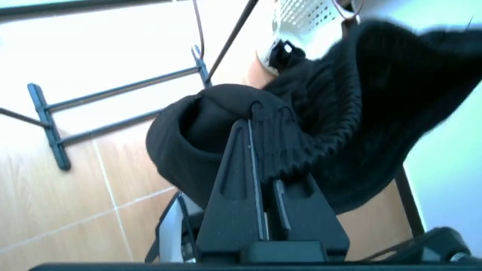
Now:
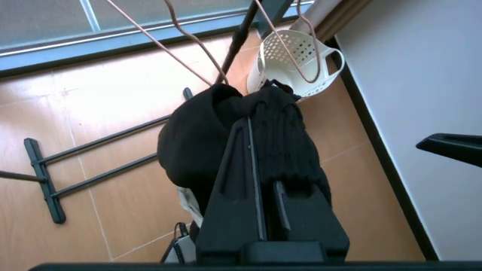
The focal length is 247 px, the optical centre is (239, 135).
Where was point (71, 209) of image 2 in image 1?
[75, 157]
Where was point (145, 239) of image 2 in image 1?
[148, 191]
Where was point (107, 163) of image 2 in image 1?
[112, 115]
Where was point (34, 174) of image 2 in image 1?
[38, 119]
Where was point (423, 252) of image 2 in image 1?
[410, 223]
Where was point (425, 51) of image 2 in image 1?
[446, 22]
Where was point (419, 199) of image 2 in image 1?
[414, 174]
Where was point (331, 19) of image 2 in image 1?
out of view
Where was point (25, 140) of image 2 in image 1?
[29, 85]
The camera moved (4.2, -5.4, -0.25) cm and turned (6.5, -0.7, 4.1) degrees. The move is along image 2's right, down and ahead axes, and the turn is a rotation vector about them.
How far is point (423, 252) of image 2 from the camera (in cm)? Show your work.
Same point in image 1: (410, 223)
Lens distortion: small
Corrected for the turn = (410, 223) rotated by (-6.5, 0.7, -4.1) degrees = (430, 243)
Parallax in y = 243 - 252 = -9 px, too small to triangulate
Depth by eye ≈ 154.0 cm
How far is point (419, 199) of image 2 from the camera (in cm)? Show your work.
Same point in image 1: (414, 174)
Lens distortion: small
Corrected for the turn = (414, 174) rotated by (-6.5, 0.7, -4.1) degrees = (426, 191)
Parallax in y = 191 - 199 = -8 px, too small to triangulate
Depth by eye ≈ 149.1 cm
